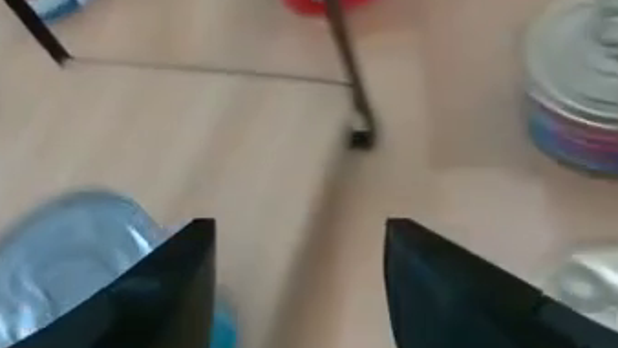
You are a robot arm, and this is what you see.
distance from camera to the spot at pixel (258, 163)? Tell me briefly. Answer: I'd estimate 27.2 centimeters.
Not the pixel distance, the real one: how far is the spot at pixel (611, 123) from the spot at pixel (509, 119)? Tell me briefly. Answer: 6.2 centimeters or so.
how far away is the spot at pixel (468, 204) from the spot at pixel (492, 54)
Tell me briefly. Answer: It's about 9.1 centimeters.
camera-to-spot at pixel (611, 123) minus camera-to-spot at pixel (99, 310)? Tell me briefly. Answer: The spot at pixel (611, 123) is farther by 17.3 centimeters.
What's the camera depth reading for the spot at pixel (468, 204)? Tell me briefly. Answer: 28.2 centimeters.
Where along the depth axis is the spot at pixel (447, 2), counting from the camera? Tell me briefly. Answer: Depth: 35.1 centimeters.
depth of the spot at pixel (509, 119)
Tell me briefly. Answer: 30.0 centimeters or so.
